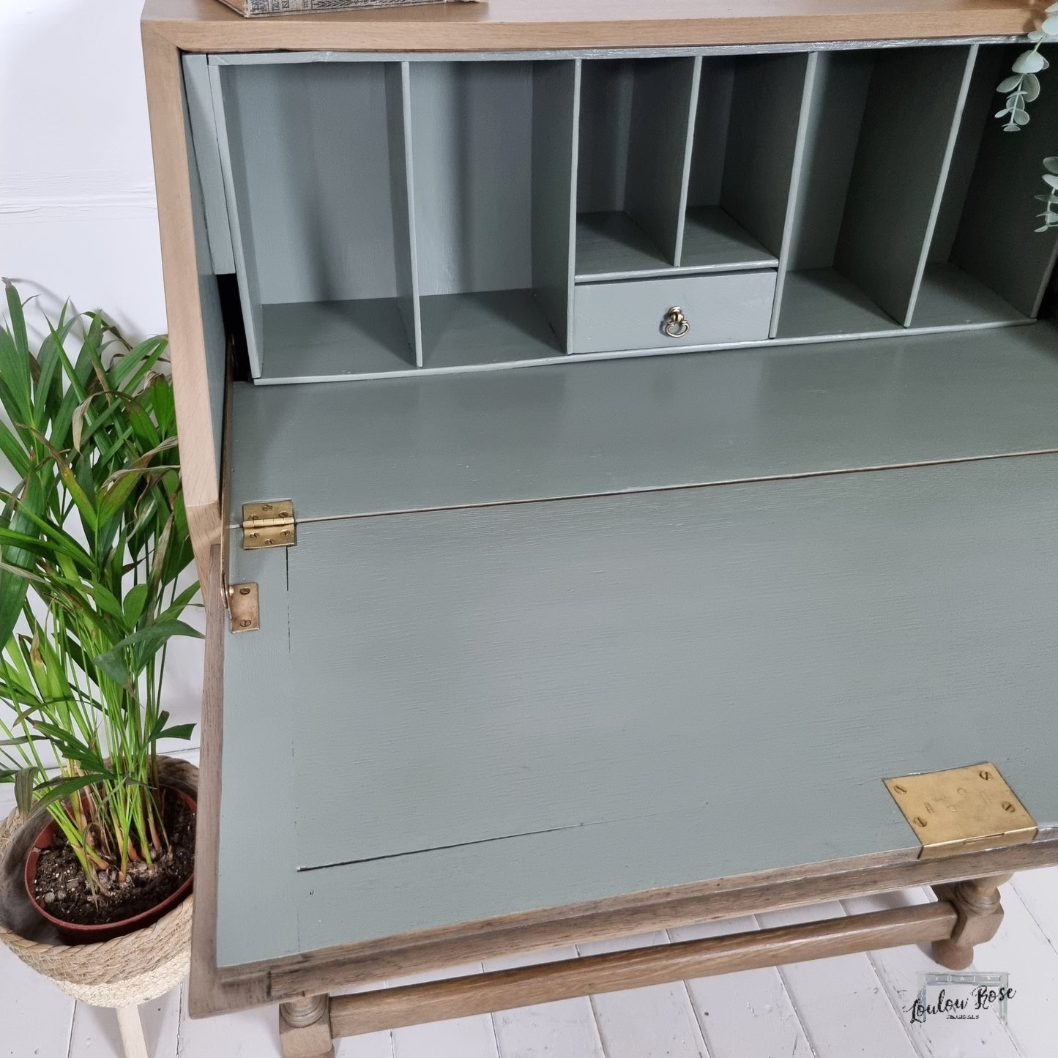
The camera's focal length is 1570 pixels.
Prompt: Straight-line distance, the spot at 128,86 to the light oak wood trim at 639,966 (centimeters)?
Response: Around 85.4 cm, point to point.

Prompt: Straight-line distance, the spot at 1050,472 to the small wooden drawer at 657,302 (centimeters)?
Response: Around 34.3 cm, point to point.

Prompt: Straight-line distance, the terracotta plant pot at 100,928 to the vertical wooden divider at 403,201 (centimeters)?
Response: Around 68.3 cm, point to point.

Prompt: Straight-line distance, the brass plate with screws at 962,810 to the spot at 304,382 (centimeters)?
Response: Around 62.2 cm, point to point.

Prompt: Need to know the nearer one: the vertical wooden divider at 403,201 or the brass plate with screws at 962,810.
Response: Going with the brass plate with screws.

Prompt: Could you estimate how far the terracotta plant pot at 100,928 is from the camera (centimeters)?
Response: That's 138.0 cm.

